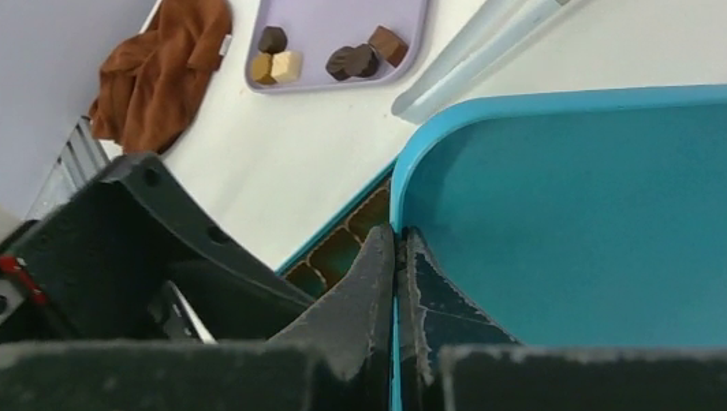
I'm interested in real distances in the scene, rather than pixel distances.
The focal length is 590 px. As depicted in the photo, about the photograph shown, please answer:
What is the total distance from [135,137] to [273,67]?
8.95 inches

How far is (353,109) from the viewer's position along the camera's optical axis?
513mm

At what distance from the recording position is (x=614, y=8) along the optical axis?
37.2cm

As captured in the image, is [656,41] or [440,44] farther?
[440,44]

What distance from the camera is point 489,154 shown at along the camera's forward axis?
0.465 ft

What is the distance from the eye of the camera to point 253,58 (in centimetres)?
61.3

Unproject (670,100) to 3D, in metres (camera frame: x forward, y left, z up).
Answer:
(0.138, -0.075, 0.026)

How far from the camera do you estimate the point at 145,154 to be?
22.6 cm

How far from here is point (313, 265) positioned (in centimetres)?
44.5

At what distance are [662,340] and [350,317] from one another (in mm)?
132

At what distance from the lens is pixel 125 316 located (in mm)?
219

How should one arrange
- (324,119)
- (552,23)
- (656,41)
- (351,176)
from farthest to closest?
1. (324,119)
2. (351,176)
3. (552,23)
4. (656,41)

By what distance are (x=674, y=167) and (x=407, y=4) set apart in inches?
15.08

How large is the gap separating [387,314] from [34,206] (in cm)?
97.0

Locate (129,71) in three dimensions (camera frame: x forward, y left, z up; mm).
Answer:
(716, 279, 161)

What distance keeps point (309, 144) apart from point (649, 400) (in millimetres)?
518

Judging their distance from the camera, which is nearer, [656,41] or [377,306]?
[377,306]

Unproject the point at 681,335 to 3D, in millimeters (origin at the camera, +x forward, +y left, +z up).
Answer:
(177, -98, -40)

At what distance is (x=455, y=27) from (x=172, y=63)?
374 millimetres

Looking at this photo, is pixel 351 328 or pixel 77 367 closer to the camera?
pixel 77 367

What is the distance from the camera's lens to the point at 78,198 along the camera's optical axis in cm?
21.0

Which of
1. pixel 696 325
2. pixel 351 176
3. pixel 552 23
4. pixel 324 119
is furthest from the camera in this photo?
pixel 324 119

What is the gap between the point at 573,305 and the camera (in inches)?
6.63
